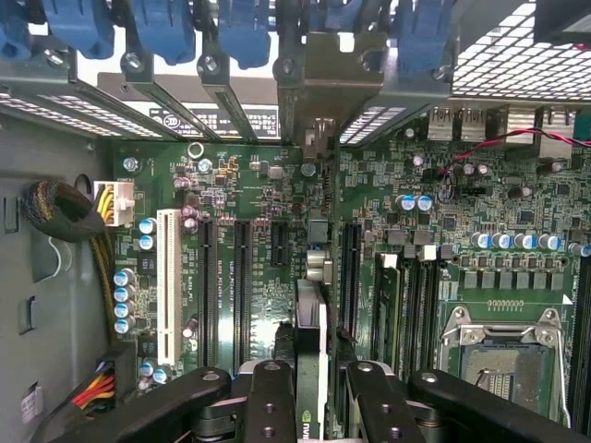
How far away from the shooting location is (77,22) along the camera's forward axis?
0.269ft

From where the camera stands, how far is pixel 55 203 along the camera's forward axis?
0.148m

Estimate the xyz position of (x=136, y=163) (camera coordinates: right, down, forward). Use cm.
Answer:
(-8.9, -3.5, 20.3)

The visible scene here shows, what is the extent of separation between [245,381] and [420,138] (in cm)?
15.6

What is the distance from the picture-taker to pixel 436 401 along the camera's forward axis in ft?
0.306

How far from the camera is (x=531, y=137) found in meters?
0.180

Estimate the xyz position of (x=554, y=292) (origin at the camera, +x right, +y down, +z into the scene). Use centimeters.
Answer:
(15.6, 4.0, 21.6)

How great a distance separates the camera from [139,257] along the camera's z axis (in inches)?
8.04

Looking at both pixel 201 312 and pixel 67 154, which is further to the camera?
pixel 201 312

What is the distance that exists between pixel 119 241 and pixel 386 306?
157mm

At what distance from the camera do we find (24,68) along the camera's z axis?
9.4cm

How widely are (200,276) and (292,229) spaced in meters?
0.059

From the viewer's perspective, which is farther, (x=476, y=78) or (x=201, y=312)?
(x=201, y=312)

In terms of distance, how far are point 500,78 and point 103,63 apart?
0.469 feet

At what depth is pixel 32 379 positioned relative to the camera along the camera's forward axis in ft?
0.509

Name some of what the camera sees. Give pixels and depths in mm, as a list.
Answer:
- open silver processor socket [503,355]: 217 mm
- motherboard [259,213]: 208 mm

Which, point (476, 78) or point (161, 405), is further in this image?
point (476, 78)

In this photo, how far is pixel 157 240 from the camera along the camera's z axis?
197 mm
